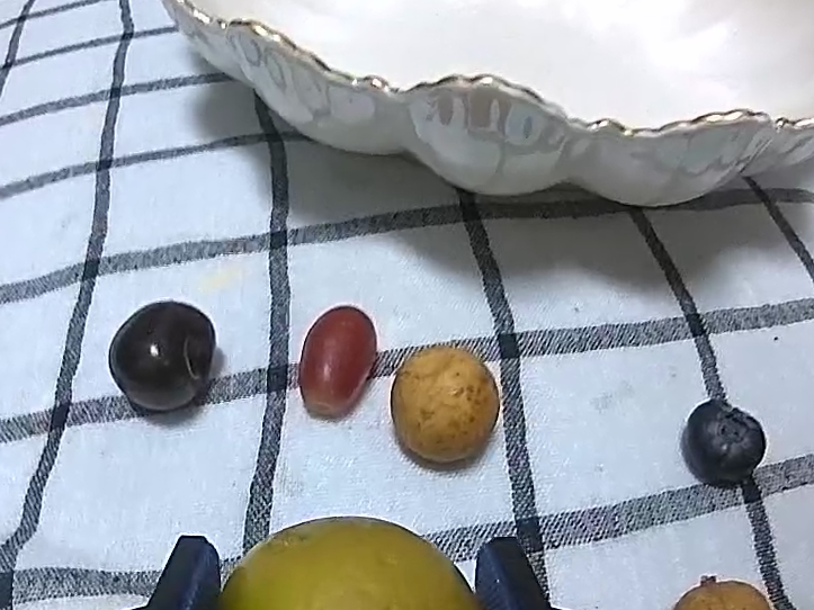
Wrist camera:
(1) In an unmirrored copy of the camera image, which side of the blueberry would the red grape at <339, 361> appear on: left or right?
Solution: Left.
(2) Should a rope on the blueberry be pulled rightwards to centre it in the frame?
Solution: No.
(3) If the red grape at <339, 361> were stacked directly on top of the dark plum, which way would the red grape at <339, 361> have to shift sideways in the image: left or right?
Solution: Left.
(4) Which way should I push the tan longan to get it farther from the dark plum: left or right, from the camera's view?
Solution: Right.
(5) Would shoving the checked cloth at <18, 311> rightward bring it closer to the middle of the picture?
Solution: Yes.
